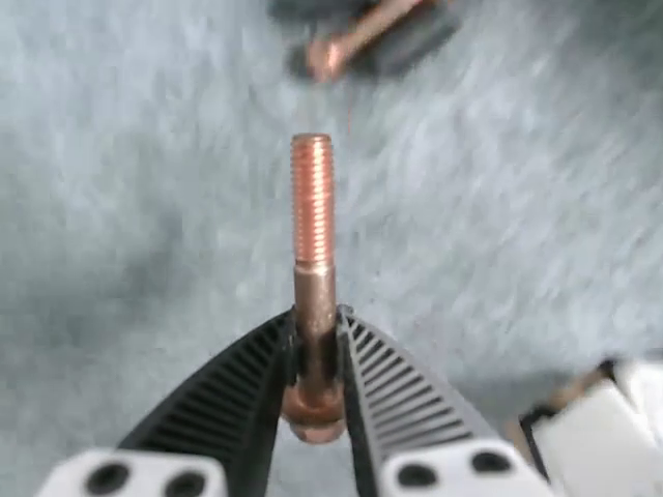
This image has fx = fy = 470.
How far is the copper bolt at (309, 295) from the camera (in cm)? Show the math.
Actual size ≈ 8.3 cm
Edges: (304, 135), (314, 442)
Apparent size = √((314 − 304)² + (442 − 135)²) = 307 px
Distance from the camera = focal length × actual size ÷ apparent size = 470 × 8.3 ÷ 307 = 12.7 cm
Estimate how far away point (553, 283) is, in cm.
21.8
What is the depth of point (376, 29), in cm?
17.8
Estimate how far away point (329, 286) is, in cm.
12.5
